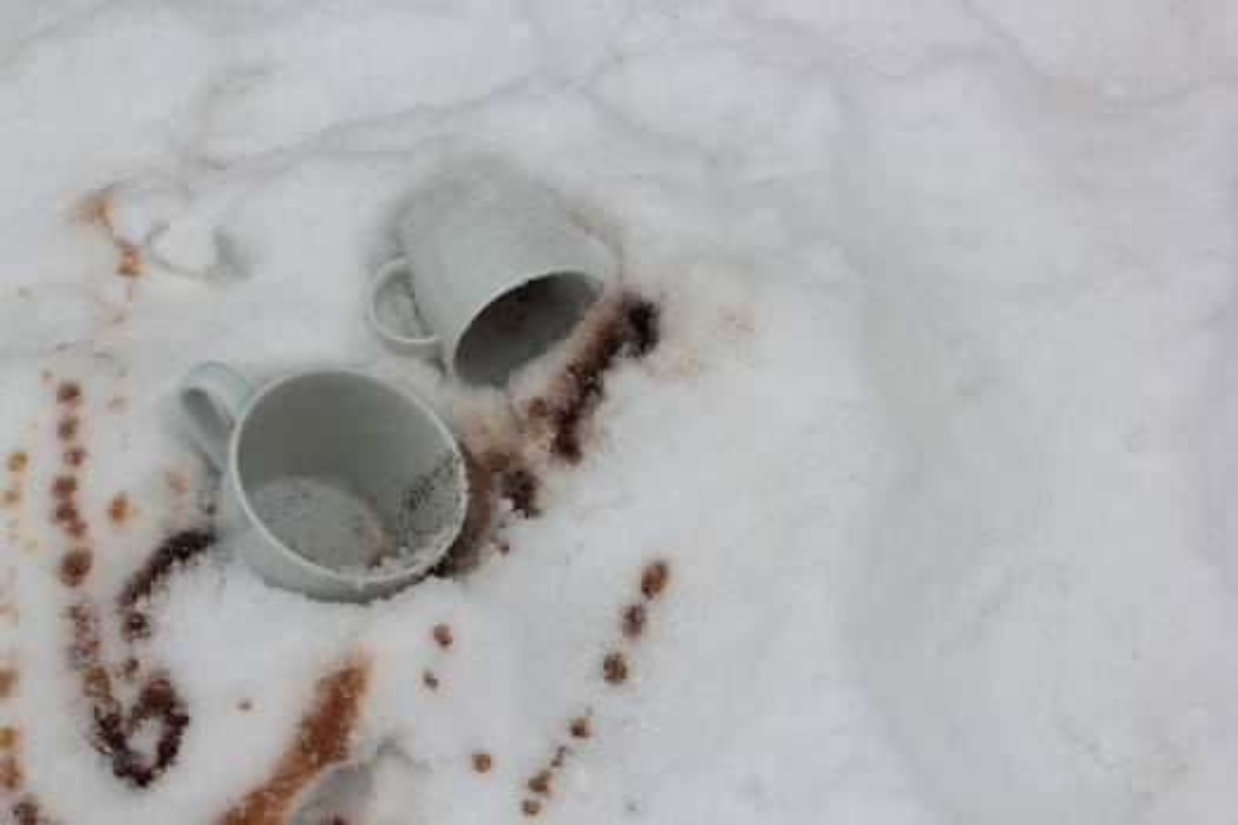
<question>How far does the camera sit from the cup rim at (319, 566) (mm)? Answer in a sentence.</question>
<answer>The cup rim at (319, 566) appears at a camera distance of 700 millimeters.</answer>
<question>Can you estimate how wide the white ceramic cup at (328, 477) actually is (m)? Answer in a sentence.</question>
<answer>The estimated width of the white ceramic cup at (328, 477) is 0.084 meters.</answer>
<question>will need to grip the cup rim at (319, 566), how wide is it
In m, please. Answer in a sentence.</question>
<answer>The cup rim at (319, 566) has a width of 0.083 meters.</answer>
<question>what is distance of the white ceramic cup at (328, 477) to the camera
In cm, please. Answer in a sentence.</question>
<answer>The z-distance from the camera to the white ceramic cup at (328, 477) is 76.7 centimeters.</answer>
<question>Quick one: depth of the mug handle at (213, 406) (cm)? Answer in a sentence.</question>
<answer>The mug handle at (213, 406) sits 72.5 centimeters from the camera.</answer>
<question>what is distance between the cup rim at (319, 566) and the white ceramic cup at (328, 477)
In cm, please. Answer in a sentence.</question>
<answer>As the crow flies, the cup rim at (319, 566) to the white ceramic cup at (328, 477) is 7.3 centimeters.</answer>
